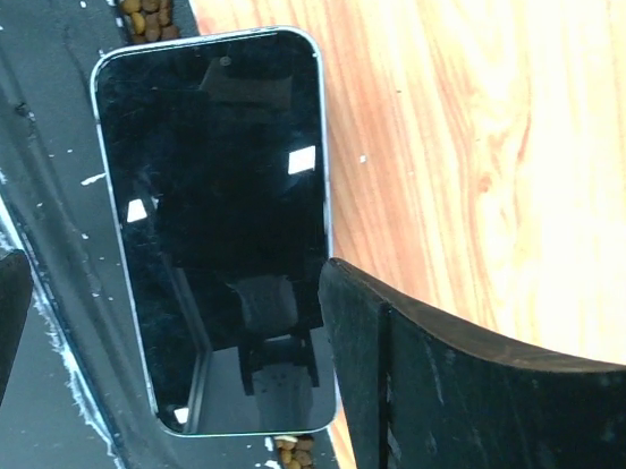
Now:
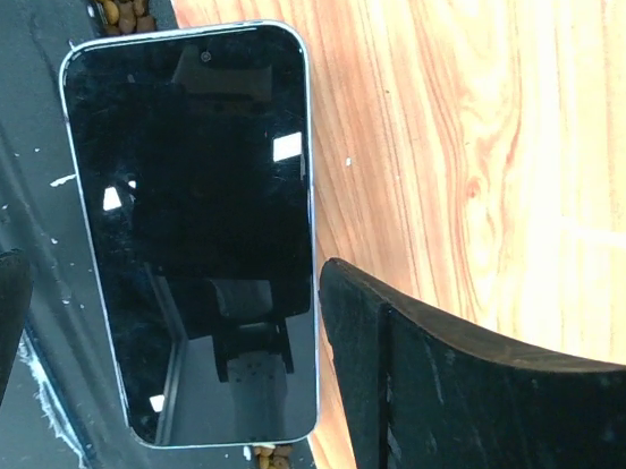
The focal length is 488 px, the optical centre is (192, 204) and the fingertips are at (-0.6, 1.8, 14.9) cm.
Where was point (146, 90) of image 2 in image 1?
[171, 93]
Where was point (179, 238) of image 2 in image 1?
[201, 232]
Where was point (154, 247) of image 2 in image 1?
[178, 241]
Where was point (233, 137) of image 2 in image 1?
[251, 136]
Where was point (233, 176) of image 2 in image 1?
[252, 173]
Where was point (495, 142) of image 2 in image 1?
[505, 138]
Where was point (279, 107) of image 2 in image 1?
[295, 107]
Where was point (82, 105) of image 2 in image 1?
[111, 108]
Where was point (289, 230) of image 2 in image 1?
[307, 225]
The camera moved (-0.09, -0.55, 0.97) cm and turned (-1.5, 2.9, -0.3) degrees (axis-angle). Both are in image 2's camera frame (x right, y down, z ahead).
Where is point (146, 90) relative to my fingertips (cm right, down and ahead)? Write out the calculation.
Same point in image 1: (171, 93)
Lens distortion: small
Corrected for the turn = (171, 93) rotated by (1.5, -2.9, 0.3) degrees = (147, 79)
Parallax in y = 79 - 90 = -11 px
Pixels from centre = 79 - 204 = -125 px
Depth = (focal length × move down - pixels from centre × move ahead) / parallax = (488 × (-0.55) - (-125) × 0.97) / (-11) = (-268.4 - (-121.25)) / (-11) = -147.15 / (-11) = 13.4 cm
Right of the camera = (x - centre x) × depth / focal length = (146 - 192) × 13.4 / 488 = -1.3 cm
Down from the camera = (y - centre y) × depth / focal length = (90 - 204) × 13.4 / 488 = -3.1 cm
Offset = (right, down, depth) - fingertips = (-1.3, -3.1, 13.4) - (-0.6, 1.8, 14.9) = (-0.7, -4.9, -1.5) cm
Between the fingers? no
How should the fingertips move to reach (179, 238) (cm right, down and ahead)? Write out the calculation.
Same point in image 1: (201, 232)
Lens distortion: small
Corrected for the turn = (201, 232) rotated by (1.5, -2.9, 0.3) degrees = (176, 219)
Parallax in y = 219 - 238 = -19 px
Pixels from centre = 219 - 204 = 15 px
Depth = (focal length × move down - pixels from centre × move ahead) / parallax = (488 × (-0.55) - 15 × 0.97) / (-19) = (-268.4 - 14.55) / (-19) = -282.95 / (-19) = 14.9 cm
Right of the camera = (x - centre x) × depth / focal length = (179 - 192) × 14.9 / 488 = -0.4 cm
Down from the camera = (y - centre y) × depth / focal length = (238 - 204) × 14.9 / 488 = 1.0 cm
Offset = (right, down, depth) - fingertips = (-0.4, 1.0, 14.9) - (-0.6, 1.8, 14.9) = (0.2, -0.8, 0.0) cm
Between the fingers? maybe
